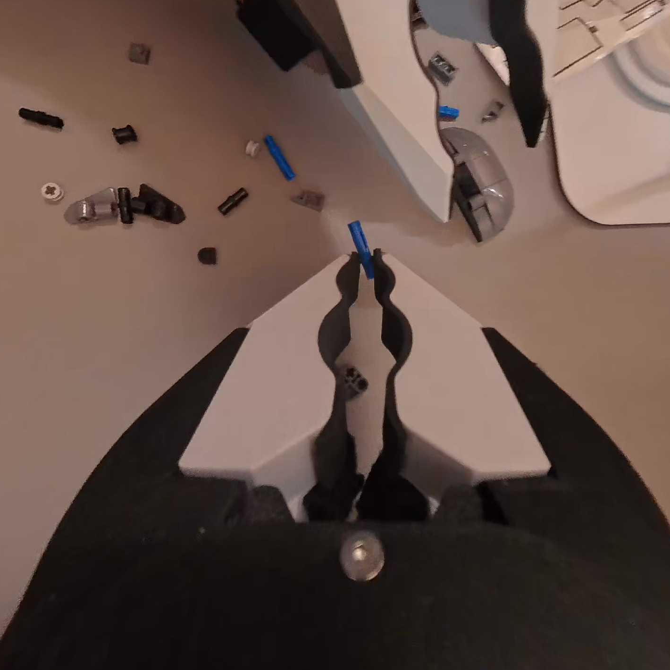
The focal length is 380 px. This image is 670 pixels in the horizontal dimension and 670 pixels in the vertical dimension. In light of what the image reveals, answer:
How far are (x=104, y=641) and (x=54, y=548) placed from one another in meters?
0.019

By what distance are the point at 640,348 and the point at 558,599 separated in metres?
0.220

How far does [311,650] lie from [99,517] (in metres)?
0.037

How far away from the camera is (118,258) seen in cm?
18.4

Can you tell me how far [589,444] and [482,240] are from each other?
5.99 inches

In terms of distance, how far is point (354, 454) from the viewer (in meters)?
0.194

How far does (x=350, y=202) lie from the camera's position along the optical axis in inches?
7.60

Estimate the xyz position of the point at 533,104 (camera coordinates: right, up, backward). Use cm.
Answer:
(7.7, 8.9, -13.1)

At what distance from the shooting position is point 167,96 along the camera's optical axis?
0.606ft

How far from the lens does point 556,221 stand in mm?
202

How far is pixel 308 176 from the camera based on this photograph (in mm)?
191

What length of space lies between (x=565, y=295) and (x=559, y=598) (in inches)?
7.66

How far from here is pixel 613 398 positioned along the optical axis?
205 mm

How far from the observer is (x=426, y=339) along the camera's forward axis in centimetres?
9.0

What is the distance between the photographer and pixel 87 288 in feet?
0.602

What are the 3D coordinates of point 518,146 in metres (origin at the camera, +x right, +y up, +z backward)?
(0.108, 0.110, -0.200)

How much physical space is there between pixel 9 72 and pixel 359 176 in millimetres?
170

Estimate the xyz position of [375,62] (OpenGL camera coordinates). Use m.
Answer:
(0.012, 0.076, -0.097)
